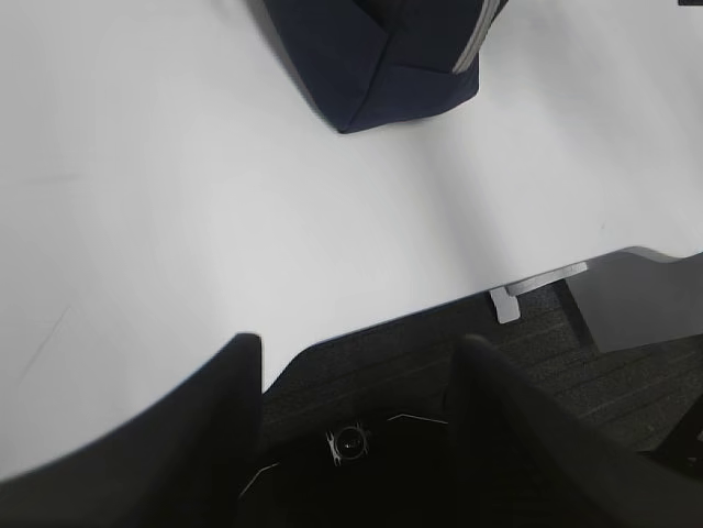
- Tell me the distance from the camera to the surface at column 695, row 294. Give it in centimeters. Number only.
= 94.7
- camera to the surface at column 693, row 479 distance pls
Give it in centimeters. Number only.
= 43.7
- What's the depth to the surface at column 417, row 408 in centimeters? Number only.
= 106.2
